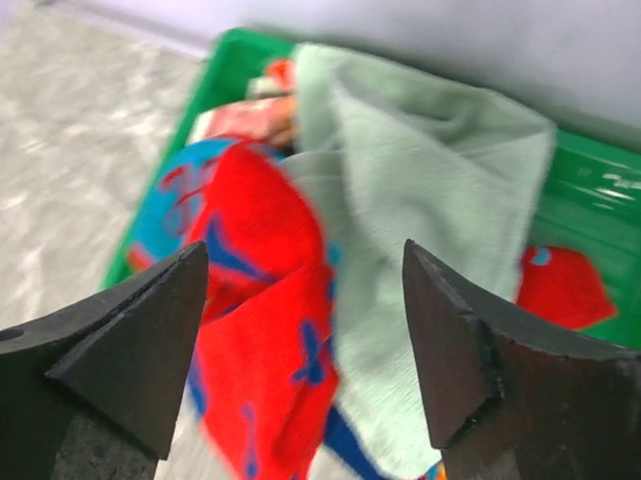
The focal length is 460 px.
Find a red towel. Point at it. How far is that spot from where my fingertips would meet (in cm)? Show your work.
Where the fingertips would meet: pixel (302, 255), depth ≈ 14.9 cm
Red towel: pixel (562, 290), depth ≈ 30.5 cm
Ahead = object depth - fingertip depth = 30.5 - 14.9 = 15.6 cm
Right of the fingertips ≈ 16.8 cm
Down from the fingertips ≈ 4.3 cm
Straight-line distance = √(ahead² + right² + down²) = √(15.6² + 16.8² + 4.3²) = 23.3 cm
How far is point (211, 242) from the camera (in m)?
0.233
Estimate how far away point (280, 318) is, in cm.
21.2
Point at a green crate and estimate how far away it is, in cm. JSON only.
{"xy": [611, 200], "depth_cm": 31.8}
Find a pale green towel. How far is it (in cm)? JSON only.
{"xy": [420, 156], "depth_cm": 22.9}
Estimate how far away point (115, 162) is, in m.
0.452
